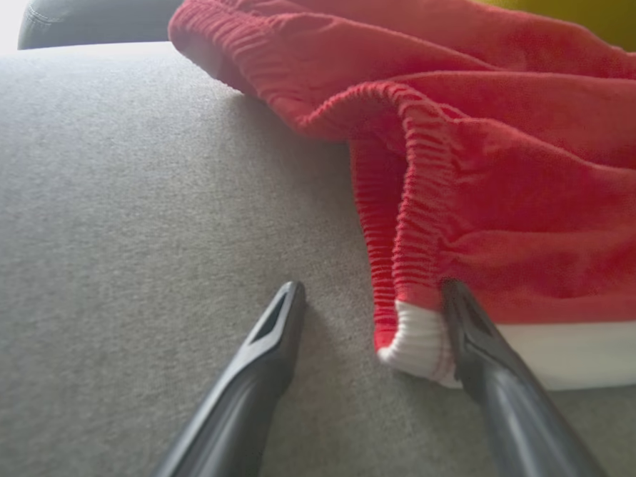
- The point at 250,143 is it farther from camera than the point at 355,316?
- Yep
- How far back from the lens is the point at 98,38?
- Roughly 371 mm.
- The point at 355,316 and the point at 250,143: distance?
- approx 92 mm
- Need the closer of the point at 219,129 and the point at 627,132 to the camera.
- Looks like the point at 627,132.
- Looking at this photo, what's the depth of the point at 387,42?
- Depth: 118 mm.
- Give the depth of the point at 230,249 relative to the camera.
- 120 mm.
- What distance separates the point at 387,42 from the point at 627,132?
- About 100 mm apart.
